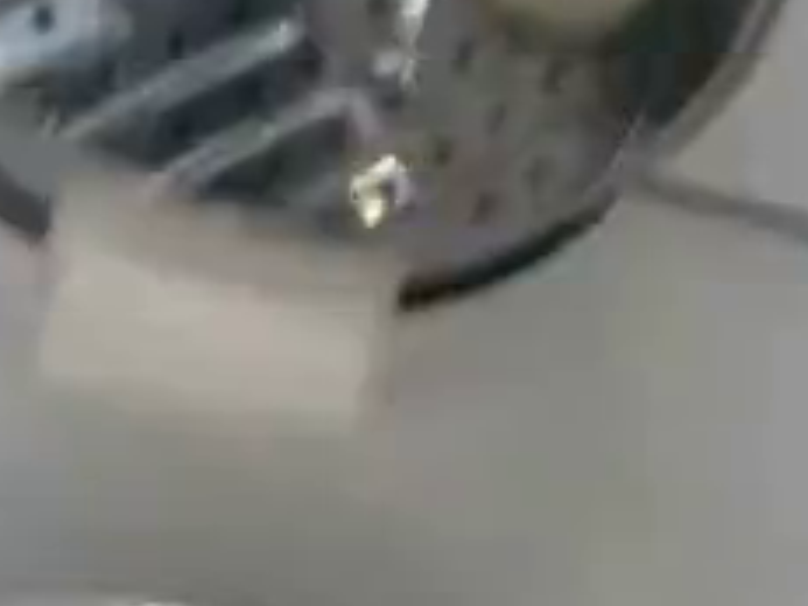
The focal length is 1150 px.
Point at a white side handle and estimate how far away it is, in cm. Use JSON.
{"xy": [218, 338], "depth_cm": 28.0}
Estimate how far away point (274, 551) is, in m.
0.471
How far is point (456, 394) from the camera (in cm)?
50.9
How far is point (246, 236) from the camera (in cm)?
28.0
